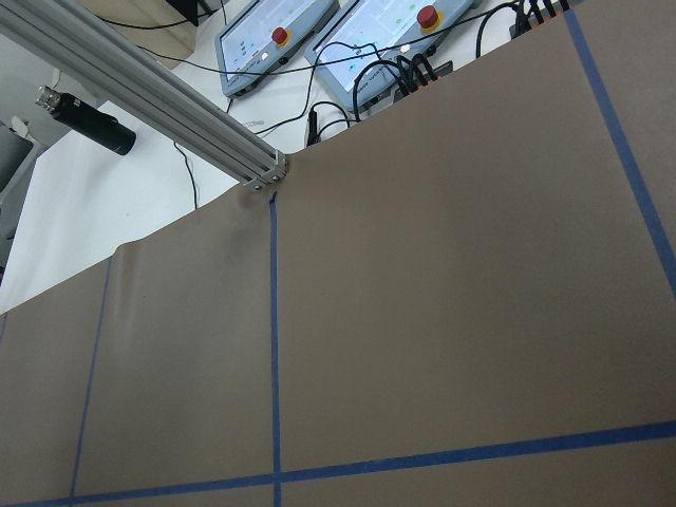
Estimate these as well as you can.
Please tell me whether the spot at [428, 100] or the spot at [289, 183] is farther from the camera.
the spot at [289, 183]

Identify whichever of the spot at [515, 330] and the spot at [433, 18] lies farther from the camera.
the spot at [433, 18]

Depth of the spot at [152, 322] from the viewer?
73.4 centimetres

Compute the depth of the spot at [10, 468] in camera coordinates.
84.2 centimetres

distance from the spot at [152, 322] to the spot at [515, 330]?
53.8 centimetres

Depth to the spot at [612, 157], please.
41.6 centimetres

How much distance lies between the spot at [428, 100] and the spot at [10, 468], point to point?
91.3 centimetres

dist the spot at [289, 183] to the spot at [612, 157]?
38.2 centimetres

